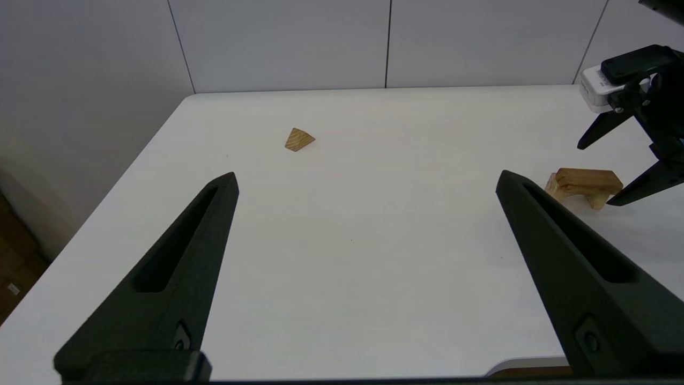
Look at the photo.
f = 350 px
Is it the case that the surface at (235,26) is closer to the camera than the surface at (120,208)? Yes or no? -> no
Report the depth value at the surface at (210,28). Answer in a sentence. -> From where the picture was taken, the surface at (210,28) is about 644 millimetres away.
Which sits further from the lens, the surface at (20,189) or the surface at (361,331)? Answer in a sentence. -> Of the surface at (361,331) and the surface at (20,189), the camera is farther from the surface at (20,189).
